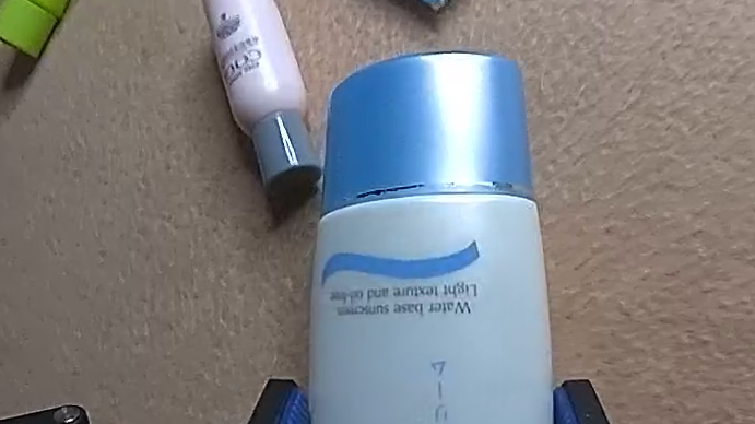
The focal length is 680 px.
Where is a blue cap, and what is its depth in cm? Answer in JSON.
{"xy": [424, 124], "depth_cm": 12.0}
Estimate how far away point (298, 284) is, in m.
0.17
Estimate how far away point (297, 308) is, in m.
0.17
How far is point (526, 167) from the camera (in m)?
0.13
